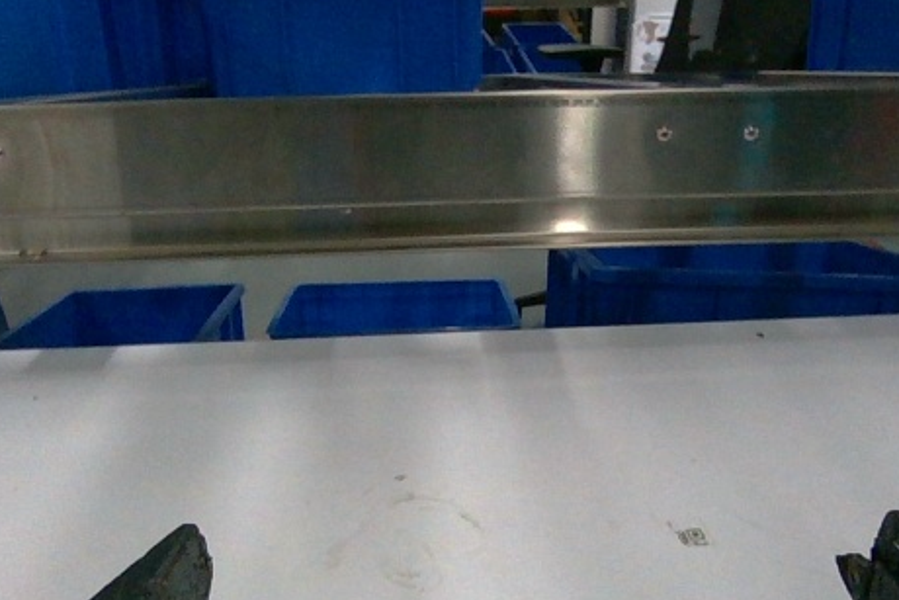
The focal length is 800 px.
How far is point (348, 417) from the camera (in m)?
0.504
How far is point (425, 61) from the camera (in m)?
0.949
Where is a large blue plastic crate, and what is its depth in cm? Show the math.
Position in the image: (309, 16)
Opposite edges: (205, 21), (481, 15)
Apparent span = √((481 - 205)² + (21 - 15)²) = 276 px
Real span ≈ 31.6 cm
Depth = focal length × real span / apparent span = 800 × 31.6 / 276 = 91.6 cm
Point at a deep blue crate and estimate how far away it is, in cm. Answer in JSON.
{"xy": [167, 313], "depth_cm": 148.6}
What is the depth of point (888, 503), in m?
0.431
